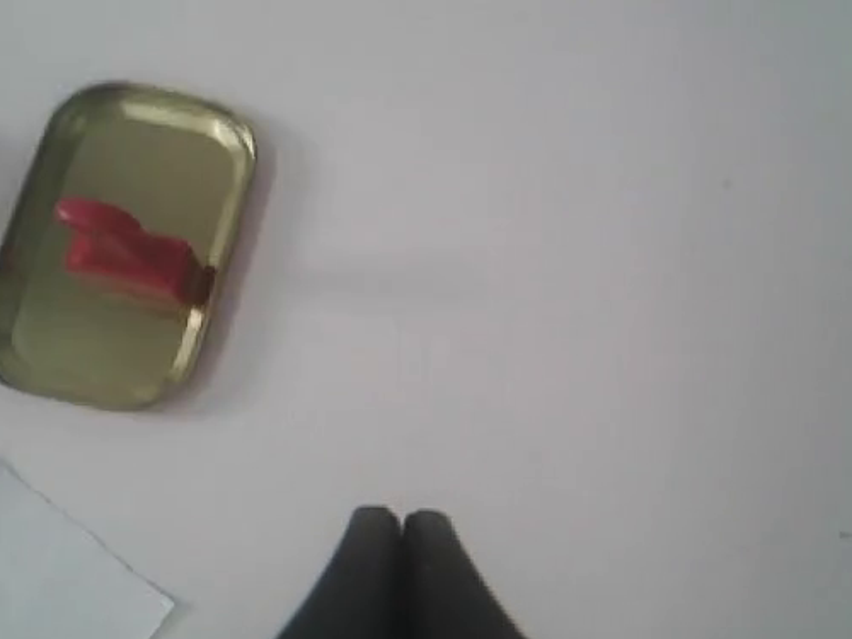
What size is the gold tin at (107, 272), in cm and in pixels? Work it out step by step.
Real size ≈ 14.3 cm
Edges: (65, 399), (168, 92)
Size in pixels = √((168 - 65)² + (399 - 92)²) = 324 px
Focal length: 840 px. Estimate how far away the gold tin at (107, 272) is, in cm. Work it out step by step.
Distance from the camera = focal length · real size / size in pixels = 840 · 14.3 / 324 = 37.1 cm
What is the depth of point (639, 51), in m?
0.384
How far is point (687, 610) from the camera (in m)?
0.306
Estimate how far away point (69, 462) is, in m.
0.324
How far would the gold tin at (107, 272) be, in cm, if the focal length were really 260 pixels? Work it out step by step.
Distance from the camera = focal length · real size / size in pixels = 260 · 14.3 / 324 = 11.5 cm
